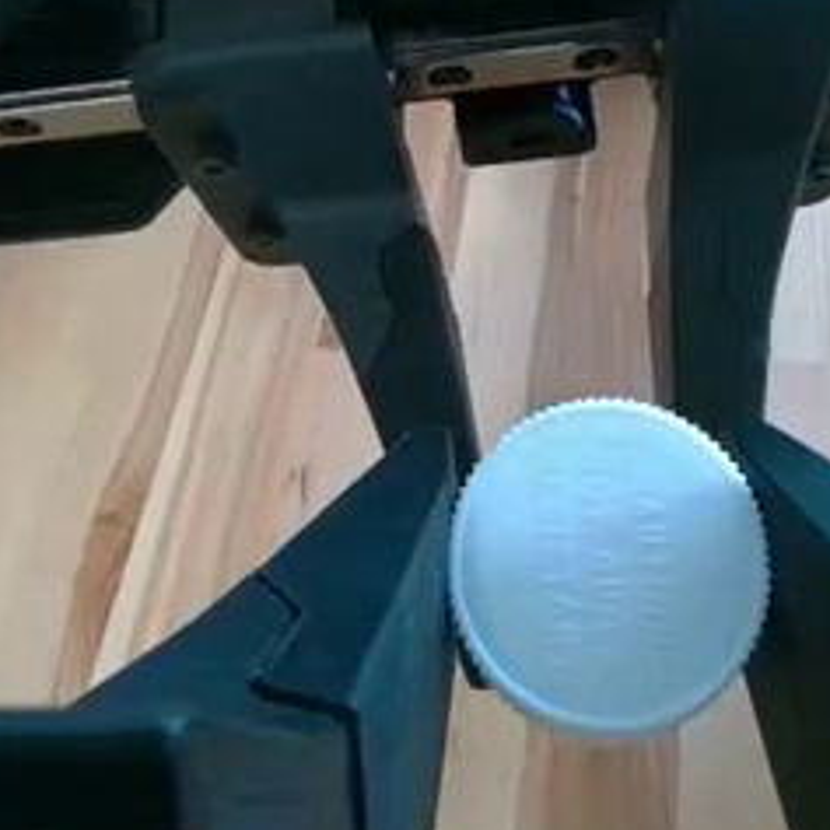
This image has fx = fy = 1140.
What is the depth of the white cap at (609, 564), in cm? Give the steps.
Physical size ≈ 2.6 cm
Edge pixels: (609, 400), (609, 733)
Apparent size = 733 - 400 = 333 px
Depth = focal length · physical size / apparent size = 1140 · 2.6 / 333 = 8.9 cm
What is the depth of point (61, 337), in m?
0.412
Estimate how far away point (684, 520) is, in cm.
9.1
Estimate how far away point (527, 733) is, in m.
0.324
